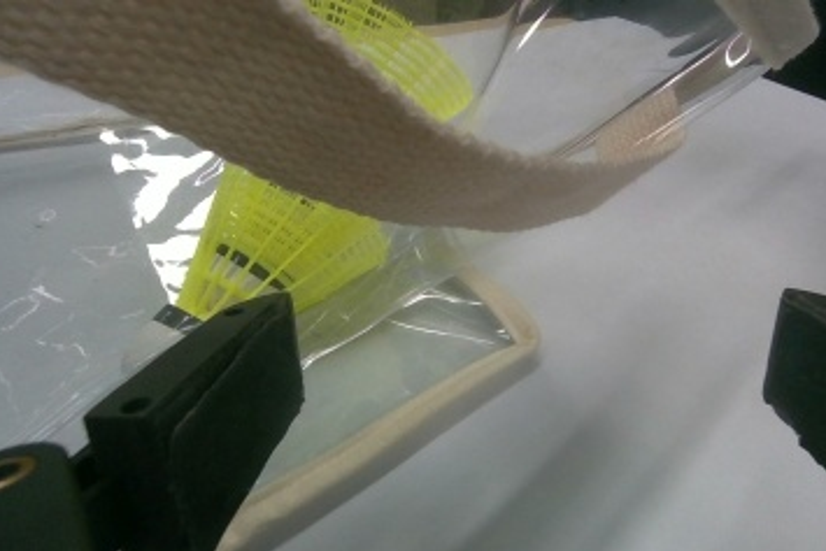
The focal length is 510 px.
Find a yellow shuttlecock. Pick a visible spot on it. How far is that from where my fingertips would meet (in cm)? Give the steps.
Where the fingertips would meet: pixel (528, 308), depth: about 11.2 cm
Yellow shuttlecock: pixel (292, 245), depth: about 15.2 cm
Forward = object depth - fingertip depth = 15.2 - 11.2 = 4.0 cm
Right of the fingertips: about -6.7 cm
Down from the fingertips: about -1.7 cm
Distance = sqrt(forward^2 + right^2 + down^2) = sqrt(4.0^2 + (-6.7)^2 + (-1.7)^2) = 8.0 cm
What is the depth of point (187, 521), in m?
0.061
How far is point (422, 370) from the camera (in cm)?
17.6
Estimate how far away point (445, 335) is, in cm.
19.0
